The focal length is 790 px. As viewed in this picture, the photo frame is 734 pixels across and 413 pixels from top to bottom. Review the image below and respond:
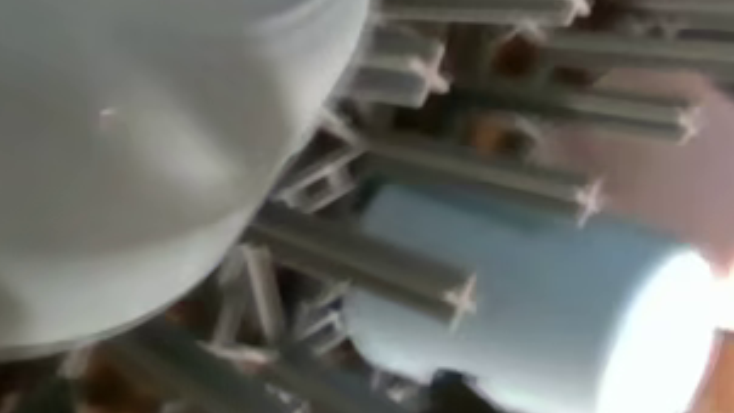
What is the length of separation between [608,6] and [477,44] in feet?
0.275

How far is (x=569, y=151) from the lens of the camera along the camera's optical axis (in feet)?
0.976

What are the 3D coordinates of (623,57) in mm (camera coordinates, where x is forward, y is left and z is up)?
(316, -95, 57)

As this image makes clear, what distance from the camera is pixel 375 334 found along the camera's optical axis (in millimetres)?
253

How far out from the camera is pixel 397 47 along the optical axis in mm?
247

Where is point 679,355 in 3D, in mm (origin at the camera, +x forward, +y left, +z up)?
(238, -84, -41)

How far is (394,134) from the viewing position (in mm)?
259

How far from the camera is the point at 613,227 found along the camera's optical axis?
23.5 centimetres

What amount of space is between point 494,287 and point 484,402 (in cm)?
14.4

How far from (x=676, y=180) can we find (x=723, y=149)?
0.063 feet

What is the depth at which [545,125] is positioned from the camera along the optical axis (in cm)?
29.7

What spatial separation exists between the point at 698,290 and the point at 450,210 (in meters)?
0.070

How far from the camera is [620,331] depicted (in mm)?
217

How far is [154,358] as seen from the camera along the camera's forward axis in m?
0.208

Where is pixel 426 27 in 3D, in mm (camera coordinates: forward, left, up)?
(262, -19, 59)

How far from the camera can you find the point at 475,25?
0.286 meters
